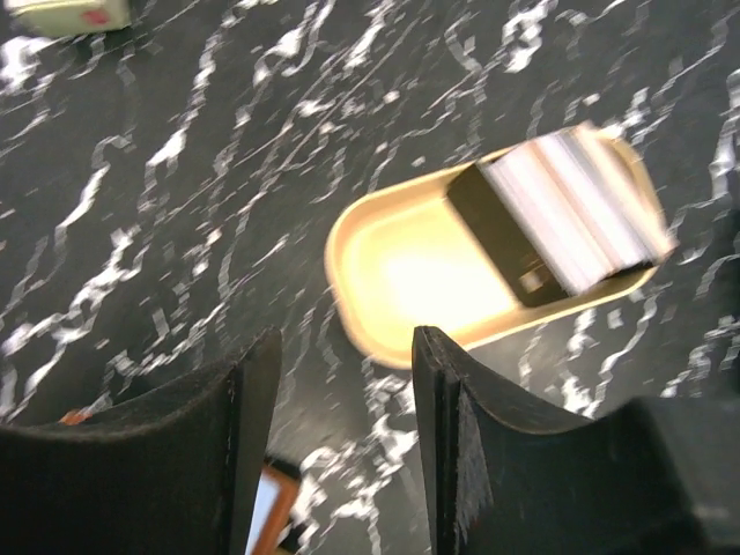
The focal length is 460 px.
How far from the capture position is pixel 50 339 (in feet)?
0.985

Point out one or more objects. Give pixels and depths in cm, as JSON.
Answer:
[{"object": "beige oval tray", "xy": [382, 272], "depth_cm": 29.7}]

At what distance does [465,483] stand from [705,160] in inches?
12.83

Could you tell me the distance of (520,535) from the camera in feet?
0.210

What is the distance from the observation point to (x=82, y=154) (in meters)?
0.308

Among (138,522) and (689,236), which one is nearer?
(138,522)

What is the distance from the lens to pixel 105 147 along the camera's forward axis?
30.8cm

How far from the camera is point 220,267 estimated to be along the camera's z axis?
0.992 ft

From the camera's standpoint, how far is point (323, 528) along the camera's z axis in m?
0.291

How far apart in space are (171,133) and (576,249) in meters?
0.268

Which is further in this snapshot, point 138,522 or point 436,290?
point 436,290

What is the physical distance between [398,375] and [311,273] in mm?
88

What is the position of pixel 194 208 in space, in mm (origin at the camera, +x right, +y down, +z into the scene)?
(-118, -49, 305)

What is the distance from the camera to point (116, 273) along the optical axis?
11.92 inches

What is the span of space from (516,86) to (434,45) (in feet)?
0.206

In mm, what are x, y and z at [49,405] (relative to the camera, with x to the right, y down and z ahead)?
(-213, 82, 298)

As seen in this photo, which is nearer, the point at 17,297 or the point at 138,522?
the point at 138,522

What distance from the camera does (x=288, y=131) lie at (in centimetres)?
30.8
